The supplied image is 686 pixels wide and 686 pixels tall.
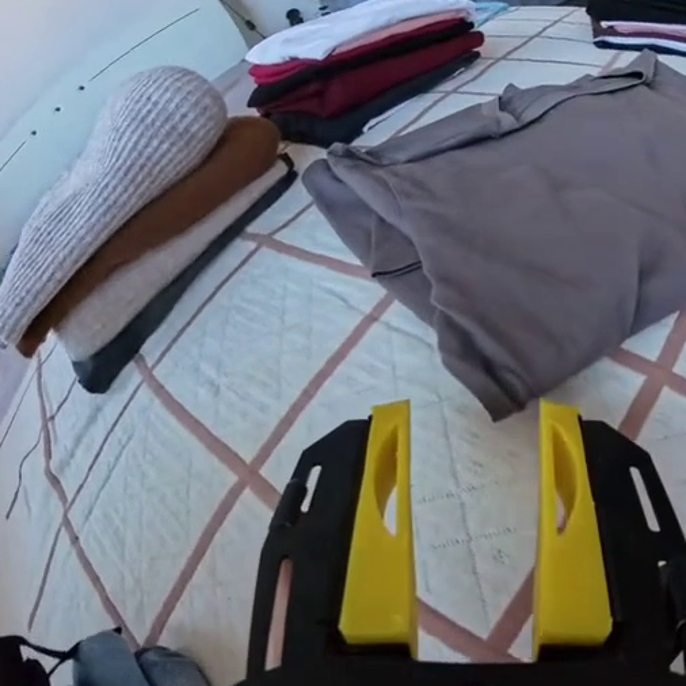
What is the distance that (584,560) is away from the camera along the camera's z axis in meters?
0.055

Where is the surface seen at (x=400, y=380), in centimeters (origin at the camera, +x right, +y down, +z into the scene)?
(4.0, 2.6, 26.3)

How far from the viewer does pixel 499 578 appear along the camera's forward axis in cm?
16.2

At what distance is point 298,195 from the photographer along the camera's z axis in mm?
492

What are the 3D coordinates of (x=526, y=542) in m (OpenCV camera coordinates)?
(0.094, 0.106, 0.166)

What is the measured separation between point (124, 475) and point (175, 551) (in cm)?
12.1

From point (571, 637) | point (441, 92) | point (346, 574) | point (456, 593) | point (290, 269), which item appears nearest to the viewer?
point (571, 637)

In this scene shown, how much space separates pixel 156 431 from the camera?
363 mm

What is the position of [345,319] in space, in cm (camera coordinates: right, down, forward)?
(0.1, -2.0, 32.4)

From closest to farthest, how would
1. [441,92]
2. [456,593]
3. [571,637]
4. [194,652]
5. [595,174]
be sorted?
[571,637]
[456,593]
[194,652]
[595,174]
[441,92]

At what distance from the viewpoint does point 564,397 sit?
7.90 inches

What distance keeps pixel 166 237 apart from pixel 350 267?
23.0cm

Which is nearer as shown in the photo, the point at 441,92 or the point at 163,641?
the point at 163,641

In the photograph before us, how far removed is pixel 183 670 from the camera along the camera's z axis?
0.197 metres

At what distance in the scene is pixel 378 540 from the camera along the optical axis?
0.074 meters

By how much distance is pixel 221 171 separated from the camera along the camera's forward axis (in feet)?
1.449

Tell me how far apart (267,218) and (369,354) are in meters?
0.284

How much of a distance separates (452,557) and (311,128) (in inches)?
23.68

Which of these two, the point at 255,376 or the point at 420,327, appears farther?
the point at 255,376

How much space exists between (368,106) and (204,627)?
649mm

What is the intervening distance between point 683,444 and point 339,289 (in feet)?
0.971

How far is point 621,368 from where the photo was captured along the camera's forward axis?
19.4cm

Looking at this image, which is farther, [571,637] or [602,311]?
[602,311]
